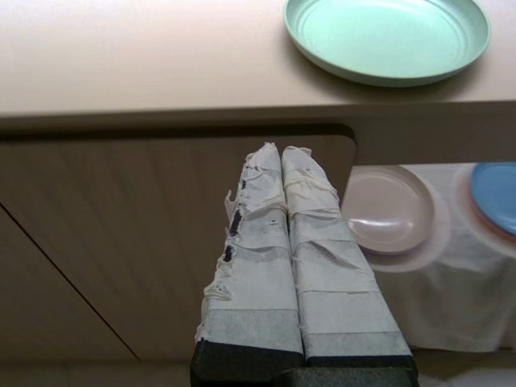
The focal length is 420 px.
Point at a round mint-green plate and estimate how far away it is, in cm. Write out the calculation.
Pixel: (383, 24)
Endpoints: (285, 22), (489, 32)
Size in the image = sqrt((489 - 285)**2 + (32 - 22)**2) = 204 px
True size ~ 19.2 cm
Distance from the camera = focal length * true size / size in the image = 420 * 19.2 / 204 = 39.5 cm
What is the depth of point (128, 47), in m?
0.439
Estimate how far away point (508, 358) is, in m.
1.093
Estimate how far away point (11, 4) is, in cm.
50.2
